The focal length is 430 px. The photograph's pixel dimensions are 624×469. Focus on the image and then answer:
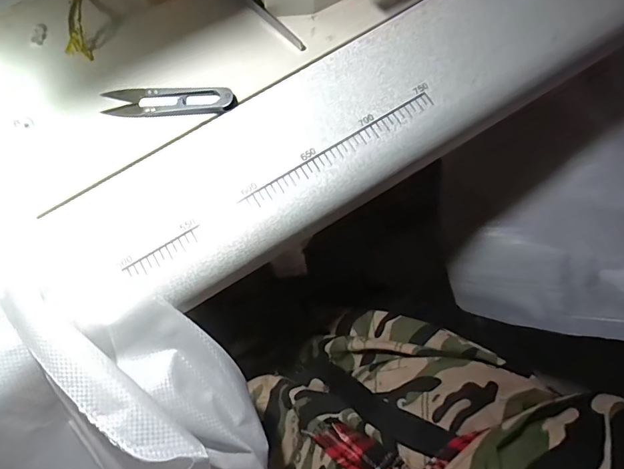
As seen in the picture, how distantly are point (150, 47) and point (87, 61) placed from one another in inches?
1.95

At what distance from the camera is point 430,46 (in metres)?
0.336

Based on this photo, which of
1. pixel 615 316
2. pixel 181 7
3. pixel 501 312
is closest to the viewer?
pixel 181 7

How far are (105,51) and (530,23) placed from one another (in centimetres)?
33.6

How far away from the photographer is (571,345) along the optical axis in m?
0.513

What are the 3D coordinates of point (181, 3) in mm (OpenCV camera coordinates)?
(-107, -190, 346)

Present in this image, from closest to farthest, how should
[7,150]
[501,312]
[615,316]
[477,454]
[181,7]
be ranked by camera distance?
1. [477,454]
2. [7,150]
3. [181,7]
4. [615,316]
5. [501,312]

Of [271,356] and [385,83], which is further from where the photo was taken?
[271,356]

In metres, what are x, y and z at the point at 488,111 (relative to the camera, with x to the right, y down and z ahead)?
(0.137, -0.096, 0.340)

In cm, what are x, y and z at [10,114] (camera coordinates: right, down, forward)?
(-23.3, -9.2, 32.1)

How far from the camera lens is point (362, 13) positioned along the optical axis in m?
0.340

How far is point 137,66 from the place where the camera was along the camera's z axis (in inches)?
13.15

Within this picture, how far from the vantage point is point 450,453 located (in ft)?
1.050

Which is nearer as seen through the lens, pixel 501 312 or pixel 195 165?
pixel 195 165

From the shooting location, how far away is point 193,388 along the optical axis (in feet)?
1.027

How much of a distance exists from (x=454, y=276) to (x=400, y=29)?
342 millimetres

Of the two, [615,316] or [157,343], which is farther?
[615,316]

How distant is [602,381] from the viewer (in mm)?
498

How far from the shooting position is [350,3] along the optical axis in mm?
344

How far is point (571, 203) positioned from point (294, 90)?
0.373 meters

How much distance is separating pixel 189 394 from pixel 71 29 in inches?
11.74

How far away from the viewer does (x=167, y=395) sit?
302 millimetres

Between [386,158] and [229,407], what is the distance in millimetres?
220
